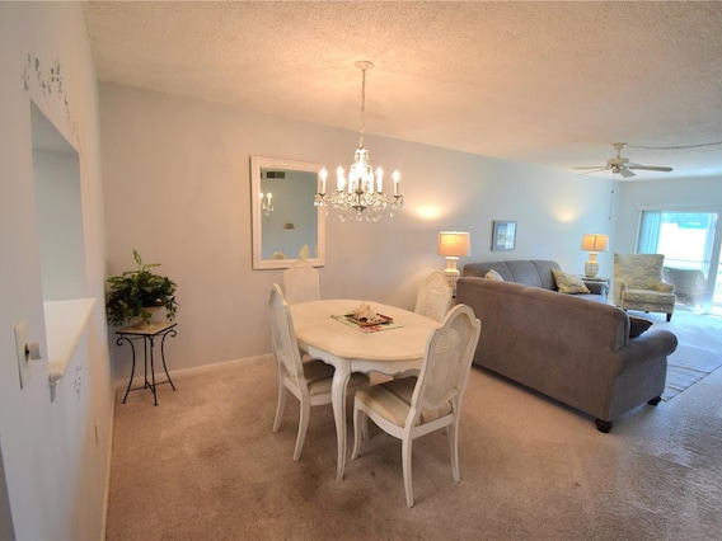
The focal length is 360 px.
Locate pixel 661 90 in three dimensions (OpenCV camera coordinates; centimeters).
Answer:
(210, -126, 247)

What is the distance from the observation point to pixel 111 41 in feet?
6.67

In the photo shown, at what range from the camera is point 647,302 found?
18.0 ft

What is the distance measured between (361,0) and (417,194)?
290cm

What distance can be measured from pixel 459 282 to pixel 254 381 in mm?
2113

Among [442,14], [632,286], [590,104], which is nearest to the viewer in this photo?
[442,14]

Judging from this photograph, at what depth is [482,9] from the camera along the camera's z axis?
1.63 meters

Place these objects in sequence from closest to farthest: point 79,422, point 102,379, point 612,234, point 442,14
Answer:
1. point 79,422
2. point 442,14
3. point 102,379
4. point 612,234

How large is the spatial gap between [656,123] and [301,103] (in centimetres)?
317

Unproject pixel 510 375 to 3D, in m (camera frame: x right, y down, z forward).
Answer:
(1.30, 0.91, 3.09)

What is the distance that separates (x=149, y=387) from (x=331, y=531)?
6.73 feet

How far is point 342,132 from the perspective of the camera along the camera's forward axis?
12.2ft

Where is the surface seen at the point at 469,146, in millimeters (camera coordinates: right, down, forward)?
(1367, -1556, 4462)

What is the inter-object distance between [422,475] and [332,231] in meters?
2.46

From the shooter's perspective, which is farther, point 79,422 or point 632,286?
point 632,286

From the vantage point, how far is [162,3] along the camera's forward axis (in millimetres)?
1679

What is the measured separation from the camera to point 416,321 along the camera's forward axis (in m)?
2.46

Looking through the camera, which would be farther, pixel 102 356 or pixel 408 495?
pixel 102 356

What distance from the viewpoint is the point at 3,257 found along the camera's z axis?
2.08 ft

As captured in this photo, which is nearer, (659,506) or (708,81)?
(659,506)

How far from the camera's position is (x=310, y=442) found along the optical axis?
89.2 inches

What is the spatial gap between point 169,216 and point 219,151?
69cm

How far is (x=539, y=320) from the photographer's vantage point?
2.81 metres
